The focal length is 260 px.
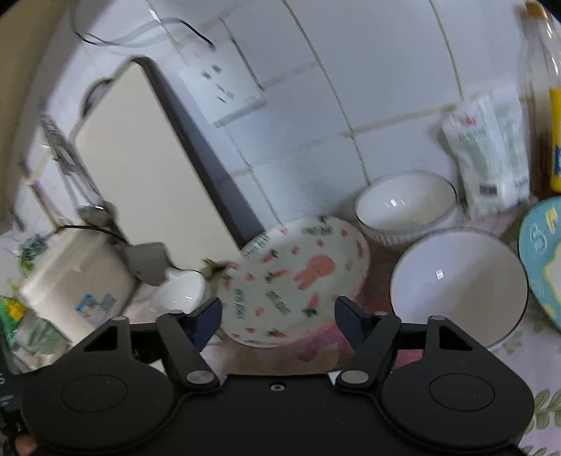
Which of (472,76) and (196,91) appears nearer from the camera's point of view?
(472,76)

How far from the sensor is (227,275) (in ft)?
1.187

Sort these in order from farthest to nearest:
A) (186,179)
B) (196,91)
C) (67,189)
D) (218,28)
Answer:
(67,189)
(186,179)
(196,91)
(218,28)

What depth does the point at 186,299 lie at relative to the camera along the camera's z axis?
0.369 meters

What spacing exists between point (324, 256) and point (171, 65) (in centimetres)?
33.3

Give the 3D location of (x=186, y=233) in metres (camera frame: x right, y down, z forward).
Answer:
(-0.147, -0.016, 0.412)

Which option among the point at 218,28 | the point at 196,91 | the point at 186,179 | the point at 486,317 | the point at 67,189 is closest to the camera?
the point at 486,317

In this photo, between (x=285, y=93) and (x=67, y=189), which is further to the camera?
(x=67, y=189)

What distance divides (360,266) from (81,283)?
49.8cm

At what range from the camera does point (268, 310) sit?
0.315m

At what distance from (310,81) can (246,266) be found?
262mm

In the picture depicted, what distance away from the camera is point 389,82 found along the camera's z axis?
23.1 centimetres

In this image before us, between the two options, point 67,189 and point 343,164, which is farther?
point 67,189

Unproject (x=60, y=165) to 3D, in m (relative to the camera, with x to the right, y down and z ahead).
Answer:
(-0.471, -0.169, 0.407)

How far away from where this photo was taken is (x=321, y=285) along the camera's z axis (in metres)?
0.308

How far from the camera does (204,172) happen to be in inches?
13.62

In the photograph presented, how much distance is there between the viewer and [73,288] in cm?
39.3

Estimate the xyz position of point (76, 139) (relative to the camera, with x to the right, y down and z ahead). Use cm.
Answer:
(-39.1, -20.4, 37.2)

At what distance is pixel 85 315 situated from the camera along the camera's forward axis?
0.409 metres

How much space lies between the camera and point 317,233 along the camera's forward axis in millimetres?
358

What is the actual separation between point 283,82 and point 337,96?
0.213ft

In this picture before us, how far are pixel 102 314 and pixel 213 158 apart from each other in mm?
388

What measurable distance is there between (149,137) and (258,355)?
328 mm
